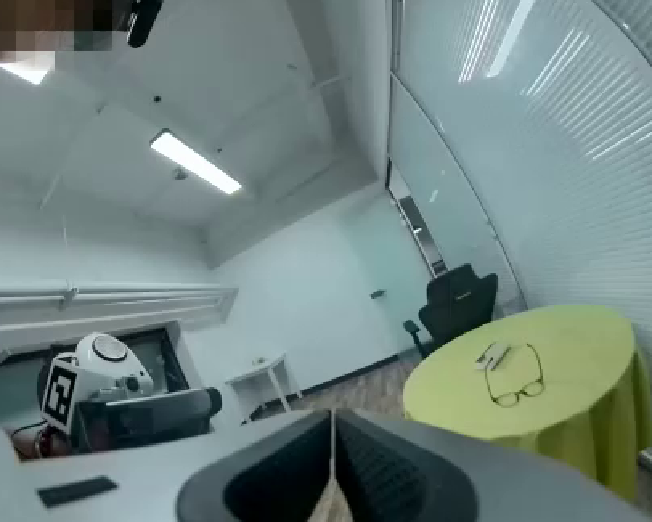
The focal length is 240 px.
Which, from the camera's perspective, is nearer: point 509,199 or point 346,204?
point 509,199

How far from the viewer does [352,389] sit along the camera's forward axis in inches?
113.95

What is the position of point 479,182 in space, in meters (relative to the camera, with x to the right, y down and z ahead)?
(0.840, -0.453, 1.186)

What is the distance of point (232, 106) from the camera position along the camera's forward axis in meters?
2.386

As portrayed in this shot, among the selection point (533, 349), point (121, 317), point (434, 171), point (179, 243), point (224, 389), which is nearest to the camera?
point (533, 349)

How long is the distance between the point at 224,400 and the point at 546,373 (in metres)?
3.560

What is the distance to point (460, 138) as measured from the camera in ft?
3.851

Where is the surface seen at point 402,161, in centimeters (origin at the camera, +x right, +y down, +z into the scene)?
(73.4, -98.2, 223.7)

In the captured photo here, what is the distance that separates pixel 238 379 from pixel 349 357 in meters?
1.647

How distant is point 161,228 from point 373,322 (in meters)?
3.451

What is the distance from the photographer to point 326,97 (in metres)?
2.853

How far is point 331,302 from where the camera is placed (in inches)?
135.57

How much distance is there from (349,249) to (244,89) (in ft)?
7.806

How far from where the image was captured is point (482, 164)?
42.79 inches

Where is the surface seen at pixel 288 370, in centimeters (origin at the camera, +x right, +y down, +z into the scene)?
(-59.7, 169.2, 348.0)

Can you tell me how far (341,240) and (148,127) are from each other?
2723 millimetres

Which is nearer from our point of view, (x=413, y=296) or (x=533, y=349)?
(x=533, y=349)

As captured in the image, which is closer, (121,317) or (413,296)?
(121,317)

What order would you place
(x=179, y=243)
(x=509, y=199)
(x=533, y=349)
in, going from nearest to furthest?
1. (x=533, y=349)
2. (x=509, y=199)
3. (x=179, y=243)

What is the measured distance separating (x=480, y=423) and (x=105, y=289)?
261.6 cm

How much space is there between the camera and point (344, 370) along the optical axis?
10.883 feet

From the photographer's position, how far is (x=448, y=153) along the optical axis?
1344 mm

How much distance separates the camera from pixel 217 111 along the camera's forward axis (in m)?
2.348
